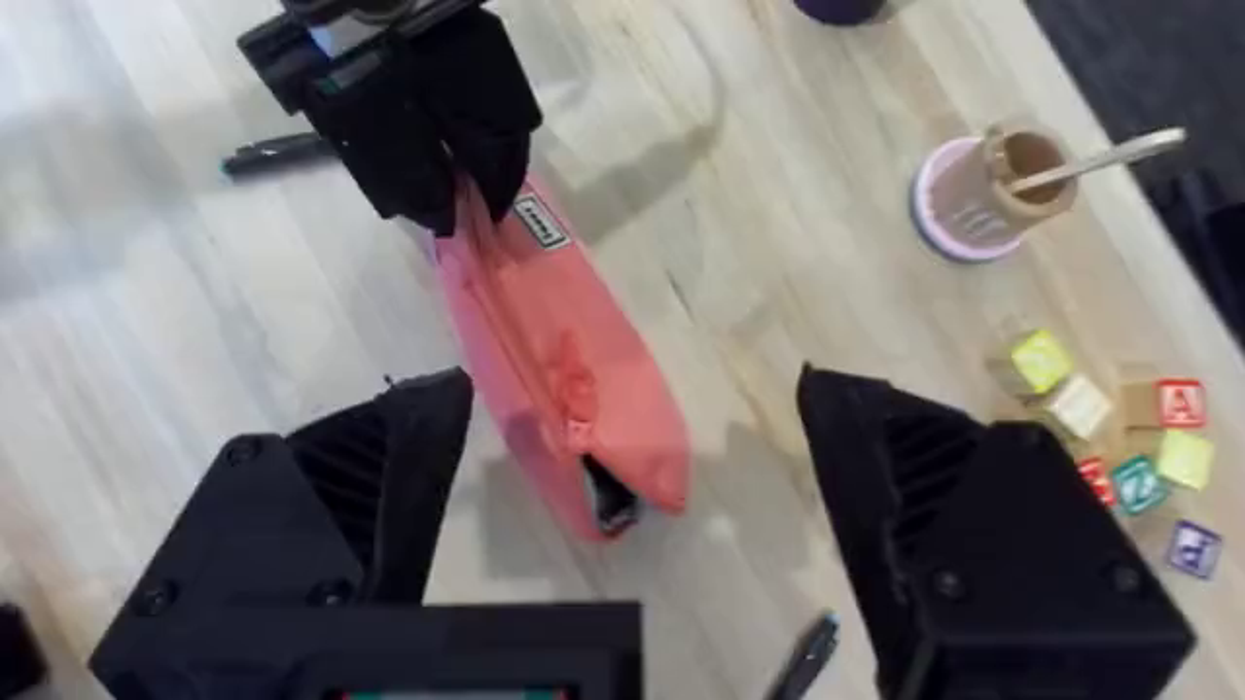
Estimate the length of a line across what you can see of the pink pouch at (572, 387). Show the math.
Actual span ≈ 18.4 cm
Edge pixels: (463, 186), (637, 505)
Span in pixels = √((637 - 463)² + (505 - 186)²) = 363 px
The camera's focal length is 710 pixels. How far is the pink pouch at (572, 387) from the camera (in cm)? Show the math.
Depth = focal length · actual span / span in pixels = 710 · 18.4 / 363 = 36.0 cm
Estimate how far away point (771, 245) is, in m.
0.453
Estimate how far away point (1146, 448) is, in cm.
43.8
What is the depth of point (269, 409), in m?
0.412
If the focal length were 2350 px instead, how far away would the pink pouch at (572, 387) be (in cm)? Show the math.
Depth = focal length · actual span / span in pixels = 2350 · 18.4 / 363 = 119.1 cm
